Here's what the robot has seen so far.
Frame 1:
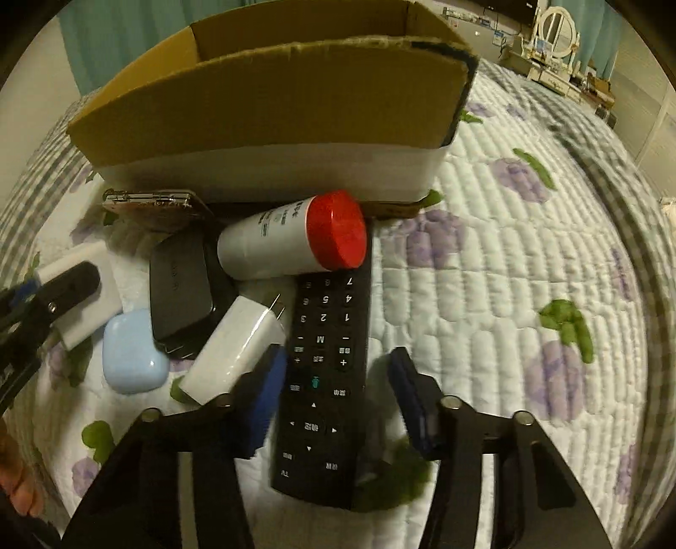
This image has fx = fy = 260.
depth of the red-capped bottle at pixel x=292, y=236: 0.109 m
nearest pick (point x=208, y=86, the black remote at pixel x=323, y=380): point x=208, y=86
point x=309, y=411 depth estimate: 0.104 m
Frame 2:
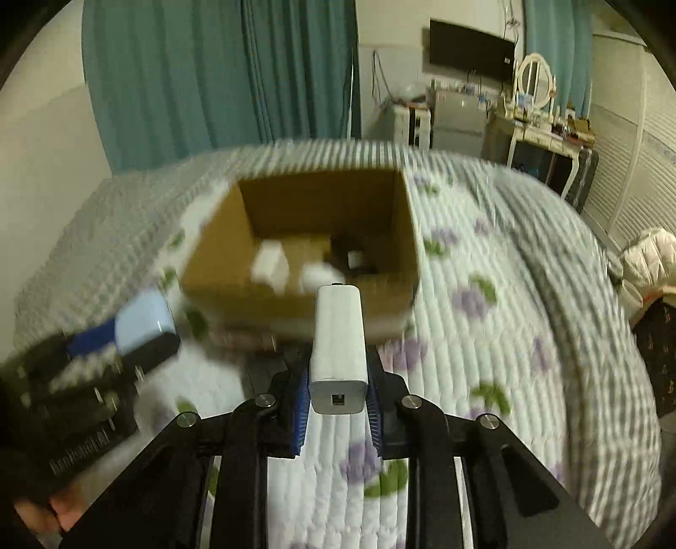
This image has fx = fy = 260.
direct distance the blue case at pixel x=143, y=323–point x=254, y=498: 0.125 m
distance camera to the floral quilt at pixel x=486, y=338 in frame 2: 0.244 m
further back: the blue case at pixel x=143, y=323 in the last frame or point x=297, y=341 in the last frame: point x=297, y=341 in the last frame
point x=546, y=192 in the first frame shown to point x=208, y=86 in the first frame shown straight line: 0.220 m
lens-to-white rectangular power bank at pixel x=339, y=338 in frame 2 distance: 0.106 m
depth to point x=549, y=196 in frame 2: 0.364 m
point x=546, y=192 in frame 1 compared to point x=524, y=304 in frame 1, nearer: point x=524, y=304 in frame 1
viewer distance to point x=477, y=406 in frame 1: 0.101 m
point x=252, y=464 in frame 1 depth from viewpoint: 0.101 m
